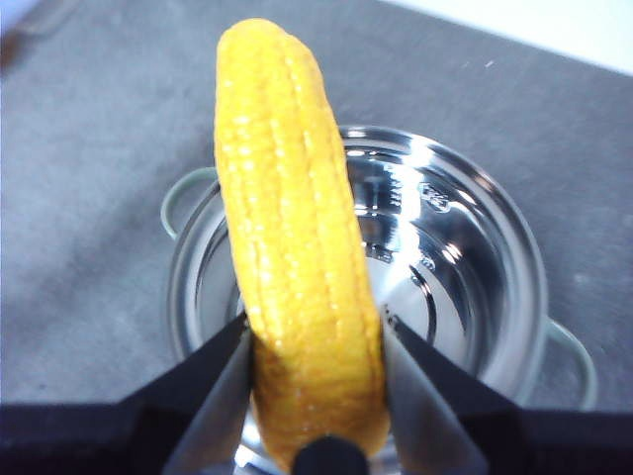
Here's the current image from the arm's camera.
[INFO] estimated depth of the point at (287, 147): 4.5 inches.
[INFO] camera-to-point at (440, 312) distance: 14.4 inches.
[INFO] distance from camera to the point at (250, 162): 4.5 inches.
[INFO] farther item, the point at (428, 195) vs the point at (482, 99): The point at (482, 99).
[INFO] viewer distance to the point at (568, 195): 17.3 inches.
